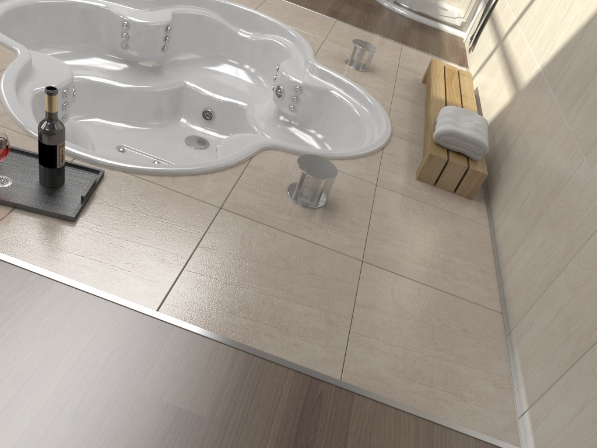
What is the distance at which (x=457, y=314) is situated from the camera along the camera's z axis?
164cm

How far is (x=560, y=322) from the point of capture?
4.54 feet

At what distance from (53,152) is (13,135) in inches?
13.2

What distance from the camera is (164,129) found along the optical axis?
125 inches

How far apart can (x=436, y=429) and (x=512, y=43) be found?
2.31 meters

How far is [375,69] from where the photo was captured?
314 cm

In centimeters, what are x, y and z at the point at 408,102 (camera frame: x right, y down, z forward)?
(62, -68, 289)

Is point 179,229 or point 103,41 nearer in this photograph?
point 179,229

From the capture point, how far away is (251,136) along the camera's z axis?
87.1 inches

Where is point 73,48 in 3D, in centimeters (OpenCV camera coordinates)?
(-127, -99, 293)

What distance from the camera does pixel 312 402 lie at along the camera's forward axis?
124 centimetres

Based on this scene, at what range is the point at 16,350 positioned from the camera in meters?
1.13

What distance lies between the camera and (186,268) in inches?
57.3

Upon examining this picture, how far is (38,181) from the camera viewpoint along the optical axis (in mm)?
1542

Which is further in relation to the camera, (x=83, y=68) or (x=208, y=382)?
(x=83, y=68)

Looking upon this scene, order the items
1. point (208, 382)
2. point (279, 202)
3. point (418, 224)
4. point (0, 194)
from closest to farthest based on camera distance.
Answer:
point (208, 382)
point (0, 194)
point (279, 202)
point (418, 224)

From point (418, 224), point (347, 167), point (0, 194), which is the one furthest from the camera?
point (347, 167)

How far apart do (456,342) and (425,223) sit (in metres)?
0.57

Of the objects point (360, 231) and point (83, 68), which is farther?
point (83, 68)

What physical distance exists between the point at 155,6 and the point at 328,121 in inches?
47.6

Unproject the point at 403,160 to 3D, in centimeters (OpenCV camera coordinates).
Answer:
(47, -29, 234)

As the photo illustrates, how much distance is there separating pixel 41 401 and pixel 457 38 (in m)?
4.16

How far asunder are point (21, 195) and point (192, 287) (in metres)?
0.57
